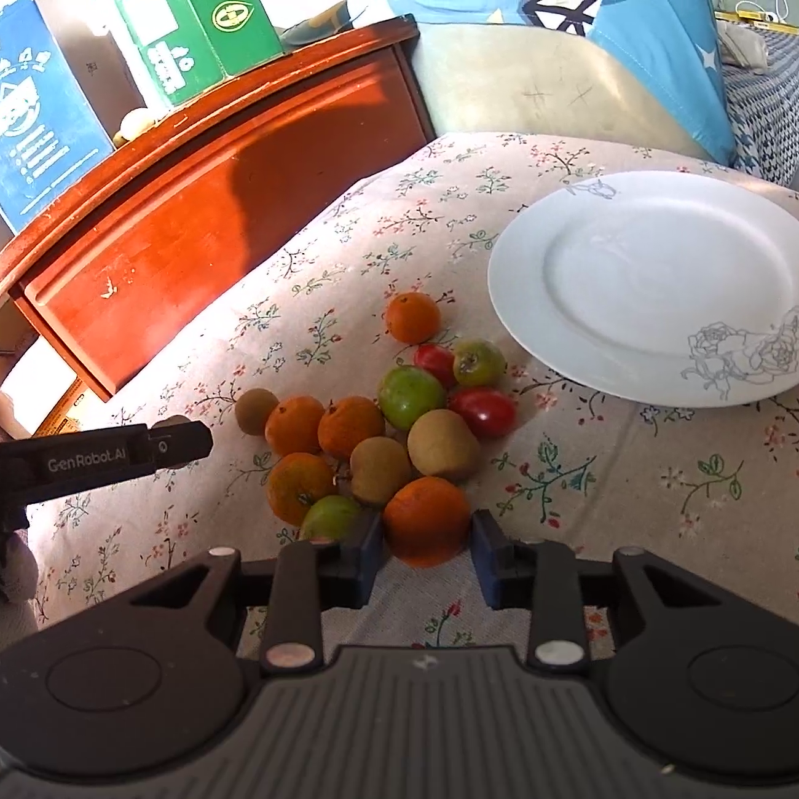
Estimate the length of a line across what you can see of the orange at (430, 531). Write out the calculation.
Real size ~ 3.0 cm
Opposite edges: (414, 481), (441, 563)
Apparent size = sqrt((441 - 414)**2 + (563 - 481)**2) = 86 px
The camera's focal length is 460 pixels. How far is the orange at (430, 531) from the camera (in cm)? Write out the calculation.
Depth = focal length * real size / apparent size = 460 * 3.0 / 86 = 16.0 cm
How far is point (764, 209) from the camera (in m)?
0.209
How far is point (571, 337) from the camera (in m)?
0.206
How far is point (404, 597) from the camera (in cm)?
16.4
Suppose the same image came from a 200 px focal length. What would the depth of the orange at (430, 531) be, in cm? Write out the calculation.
Depth = focal length * real size / apparent size = 200 * 3.0 / 86 = 7.0 cm
